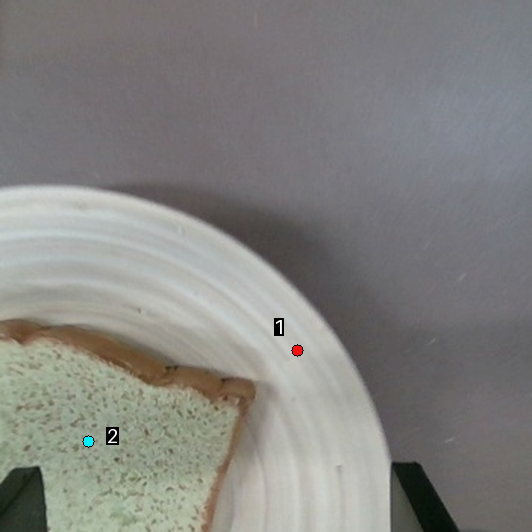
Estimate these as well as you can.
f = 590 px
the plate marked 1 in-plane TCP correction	right by 29 millimetres and up by 12 millimetres
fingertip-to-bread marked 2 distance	128 millimetres
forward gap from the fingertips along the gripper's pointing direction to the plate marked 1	85 millimetres
